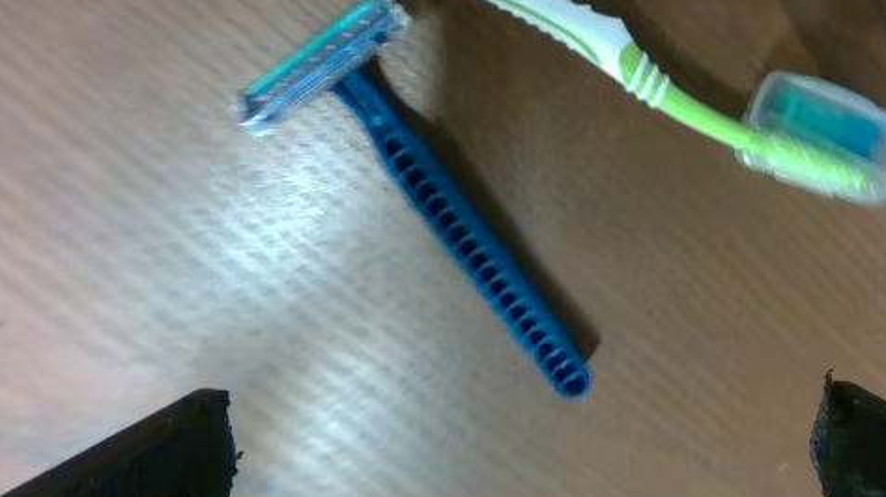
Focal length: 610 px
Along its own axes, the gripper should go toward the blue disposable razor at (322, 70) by 4.1 cm left and 4.0 cm up.
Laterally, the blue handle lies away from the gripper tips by 0.8 cm left.
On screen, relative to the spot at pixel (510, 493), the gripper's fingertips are higher.
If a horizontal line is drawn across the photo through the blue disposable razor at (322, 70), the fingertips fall below it.
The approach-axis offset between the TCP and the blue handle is 6.6 cm.
